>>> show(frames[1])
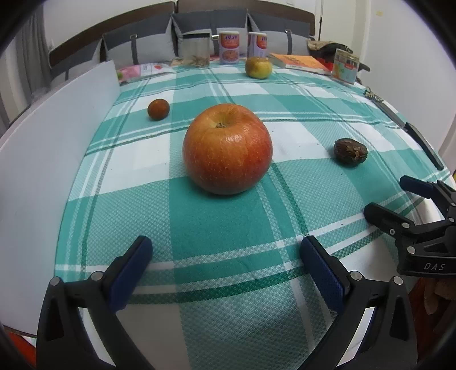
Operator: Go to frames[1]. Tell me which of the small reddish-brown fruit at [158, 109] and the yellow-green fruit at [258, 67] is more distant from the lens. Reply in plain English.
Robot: The more distant is the yellow-green fruit.
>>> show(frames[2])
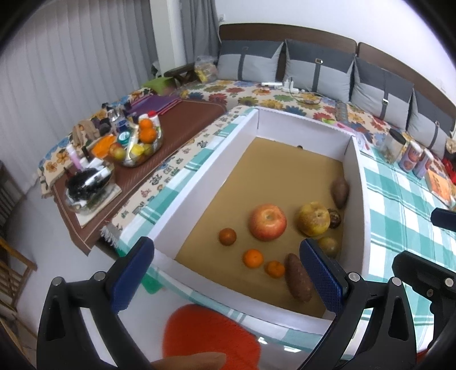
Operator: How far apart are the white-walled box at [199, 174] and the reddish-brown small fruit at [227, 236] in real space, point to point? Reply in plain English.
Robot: Straight line: 0.120 m.
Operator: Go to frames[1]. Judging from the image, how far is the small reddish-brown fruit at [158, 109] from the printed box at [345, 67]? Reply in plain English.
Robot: Roughly 0.575 m in a straight line.
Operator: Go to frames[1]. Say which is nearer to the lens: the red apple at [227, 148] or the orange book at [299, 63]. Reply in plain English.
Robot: Pretty sure it's the red apple.
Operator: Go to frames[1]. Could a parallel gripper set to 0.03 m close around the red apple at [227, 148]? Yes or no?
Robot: No
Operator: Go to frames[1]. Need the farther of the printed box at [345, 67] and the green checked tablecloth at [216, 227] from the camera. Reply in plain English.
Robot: The printed box is farther.
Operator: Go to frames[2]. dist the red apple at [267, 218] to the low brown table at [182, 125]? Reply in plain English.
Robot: My estimate is 0.665 m.
